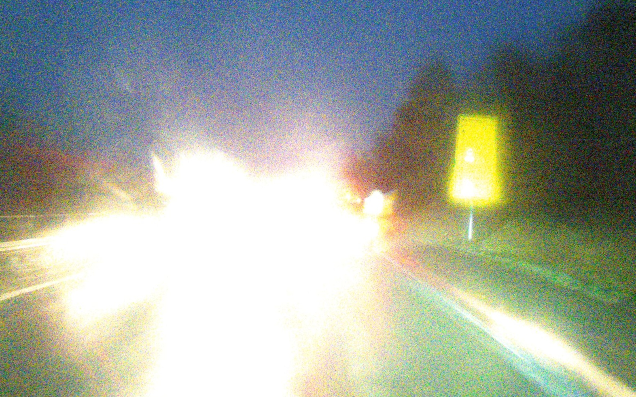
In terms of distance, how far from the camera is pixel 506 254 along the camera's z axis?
22663 mm

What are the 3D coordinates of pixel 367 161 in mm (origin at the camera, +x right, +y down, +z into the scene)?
(4829, -3397, 63874)

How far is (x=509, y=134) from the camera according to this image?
2819 centimetres

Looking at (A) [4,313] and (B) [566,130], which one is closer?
(A) [4,313]

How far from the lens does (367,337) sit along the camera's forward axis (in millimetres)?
7873

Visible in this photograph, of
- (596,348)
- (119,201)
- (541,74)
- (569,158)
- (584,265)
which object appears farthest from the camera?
(119,201)

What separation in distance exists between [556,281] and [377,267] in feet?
15.2

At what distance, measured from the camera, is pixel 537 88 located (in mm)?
27901

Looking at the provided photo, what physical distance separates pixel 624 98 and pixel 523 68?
23.1ft

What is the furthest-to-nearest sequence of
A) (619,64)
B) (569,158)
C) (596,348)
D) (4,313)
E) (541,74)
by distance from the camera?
(541,74) > (569,158) > (619,64) > (4,313) > (596,348)

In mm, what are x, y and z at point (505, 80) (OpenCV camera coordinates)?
(8162, -4883, 28180)

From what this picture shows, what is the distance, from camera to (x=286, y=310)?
1019 cm

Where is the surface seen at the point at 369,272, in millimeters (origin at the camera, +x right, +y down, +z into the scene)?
(1307, 1793, 16611)

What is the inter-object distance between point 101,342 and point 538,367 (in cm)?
486

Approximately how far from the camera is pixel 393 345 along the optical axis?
744cm

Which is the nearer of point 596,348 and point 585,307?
point 596,348

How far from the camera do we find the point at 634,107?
68.8ft

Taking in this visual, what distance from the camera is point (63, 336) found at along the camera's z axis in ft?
25.6

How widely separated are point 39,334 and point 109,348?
140 centimetres

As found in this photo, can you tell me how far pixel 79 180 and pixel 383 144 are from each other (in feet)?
121

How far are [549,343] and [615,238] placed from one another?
12.3m

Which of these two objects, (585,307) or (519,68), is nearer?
(585,307)

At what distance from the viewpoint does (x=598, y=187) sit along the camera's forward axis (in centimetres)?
2264
